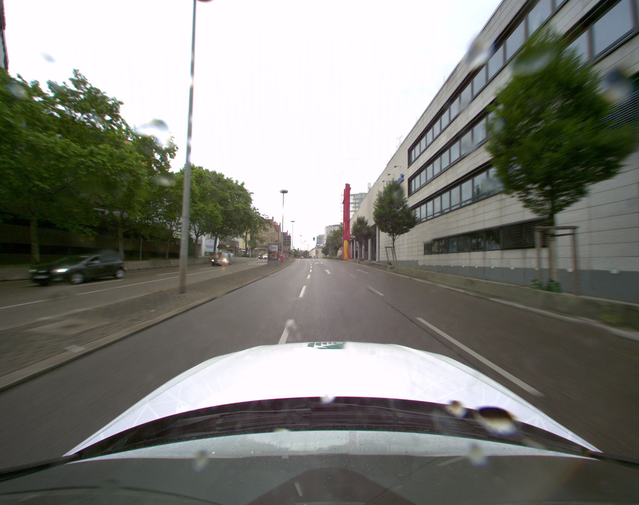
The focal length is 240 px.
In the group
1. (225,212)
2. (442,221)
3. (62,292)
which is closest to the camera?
(62,292)

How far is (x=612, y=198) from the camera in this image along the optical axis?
883 cm

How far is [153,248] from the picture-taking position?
39.6 metres

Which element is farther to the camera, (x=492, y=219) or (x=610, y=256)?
(x=492, y=219)

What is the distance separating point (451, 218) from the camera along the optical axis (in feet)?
64.5

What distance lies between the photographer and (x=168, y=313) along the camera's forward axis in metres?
5.91

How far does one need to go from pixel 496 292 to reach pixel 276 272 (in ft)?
51.9

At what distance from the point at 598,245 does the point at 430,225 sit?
1420 cm

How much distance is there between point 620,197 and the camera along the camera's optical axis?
28.1 ft

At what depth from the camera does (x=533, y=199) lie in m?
7.31

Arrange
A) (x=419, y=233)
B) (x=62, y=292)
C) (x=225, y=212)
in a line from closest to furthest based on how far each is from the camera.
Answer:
1. (x=62, y=292)
2. (x=419, y=233)
3. (x=225, y=212)

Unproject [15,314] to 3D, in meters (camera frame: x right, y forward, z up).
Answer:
(-7.54, 5.85, -1.53)

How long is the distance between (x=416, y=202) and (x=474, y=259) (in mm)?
11751

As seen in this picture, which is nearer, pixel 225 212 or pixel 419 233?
pixel 419 233

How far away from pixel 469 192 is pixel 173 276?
22422mm

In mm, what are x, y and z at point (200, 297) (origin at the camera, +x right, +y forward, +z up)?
(-4065, 7859, -1517)

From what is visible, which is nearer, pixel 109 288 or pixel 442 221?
pixel 109 288

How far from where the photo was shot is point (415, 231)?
2695cm

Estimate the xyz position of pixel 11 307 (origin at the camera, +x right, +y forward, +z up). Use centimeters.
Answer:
(-880, 673, -156)

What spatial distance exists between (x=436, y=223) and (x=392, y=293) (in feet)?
51.6

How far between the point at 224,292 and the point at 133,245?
118 feet

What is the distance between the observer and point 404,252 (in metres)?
30.2

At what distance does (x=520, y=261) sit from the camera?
41.9 feet
